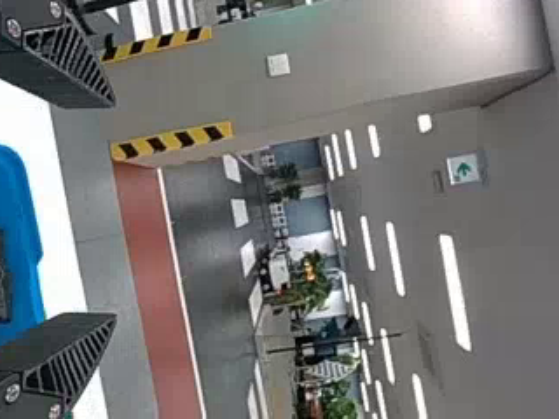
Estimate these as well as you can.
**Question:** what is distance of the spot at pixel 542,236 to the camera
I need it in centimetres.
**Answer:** I'd say 265.2 centimetres.

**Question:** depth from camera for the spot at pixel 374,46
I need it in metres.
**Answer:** Maybe 2.300 metres.

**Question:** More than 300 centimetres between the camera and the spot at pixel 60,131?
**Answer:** no

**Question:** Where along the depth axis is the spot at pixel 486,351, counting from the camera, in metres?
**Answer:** Estimated at 3.841 metres.

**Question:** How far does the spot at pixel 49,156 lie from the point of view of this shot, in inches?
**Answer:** Somewhere near 22.0 inches.

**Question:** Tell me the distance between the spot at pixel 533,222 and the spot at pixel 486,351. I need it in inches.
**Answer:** Straight line: 68.4 inches.

